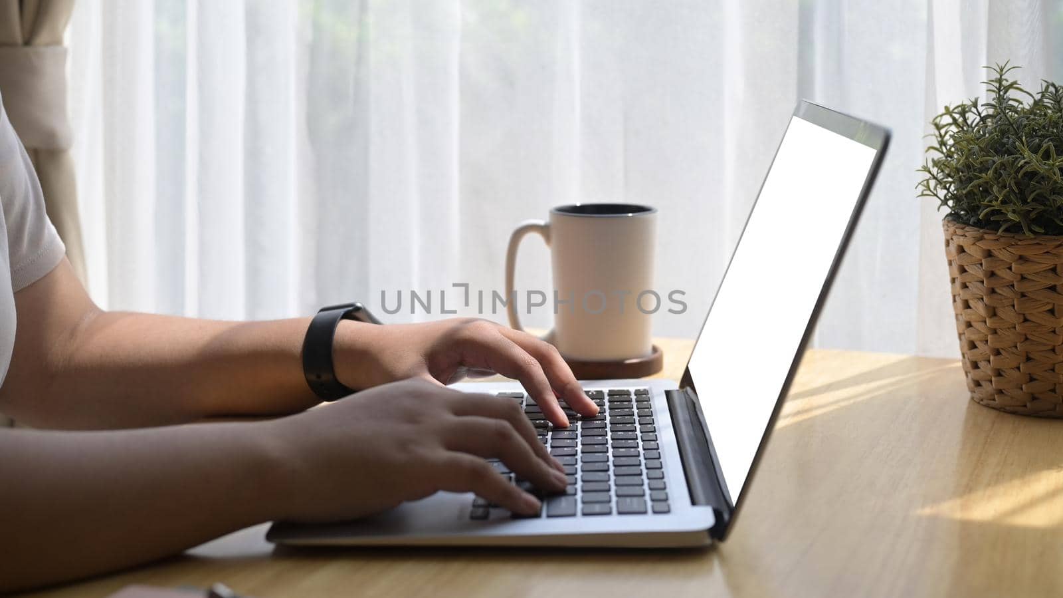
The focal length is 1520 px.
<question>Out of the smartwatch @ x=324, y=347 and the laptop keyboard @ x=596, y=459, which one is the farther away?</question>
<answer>the smartwatch</answer>
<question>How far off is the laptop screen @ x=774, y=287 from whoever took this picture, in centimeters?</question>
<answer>86.0 cm</answer>
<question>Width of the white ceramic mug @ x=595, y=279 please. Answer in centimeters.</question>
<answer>11.1 cm</answer>
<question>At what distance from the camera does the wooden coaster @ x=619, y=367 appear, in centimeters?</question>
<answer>106.6 cm</answer>
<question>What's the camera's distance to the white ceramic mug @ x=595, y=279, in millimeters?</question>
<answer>1066 mm</answer>
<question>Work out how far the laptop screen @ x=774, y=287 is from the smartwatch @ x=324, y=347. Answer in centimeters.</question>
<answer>29.3 cm</answer>
